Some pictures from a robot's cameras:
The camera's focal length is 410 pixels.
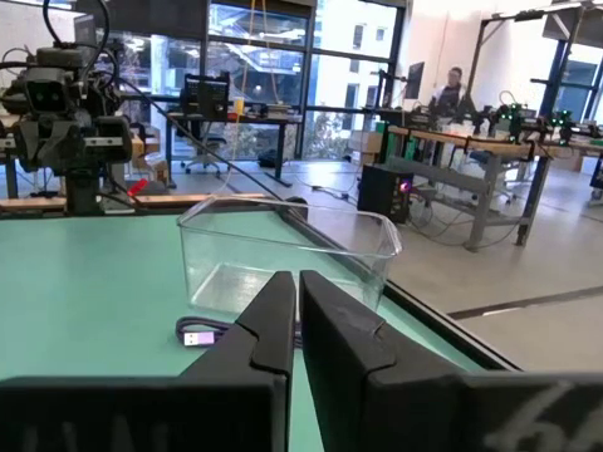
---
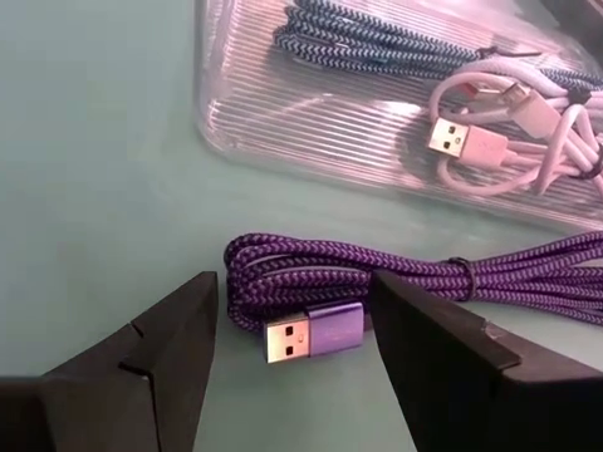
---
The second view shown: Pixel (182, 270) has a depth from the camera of 0.1m.
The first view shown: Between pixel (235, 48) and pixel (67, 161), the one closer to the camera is pixel (67, 161).
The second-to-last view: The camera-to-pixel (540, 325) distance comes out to 2.2m.
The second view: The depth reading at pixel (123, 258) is 0.1m.
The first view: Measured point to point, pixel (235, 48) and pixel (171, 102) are 1.0m apart.
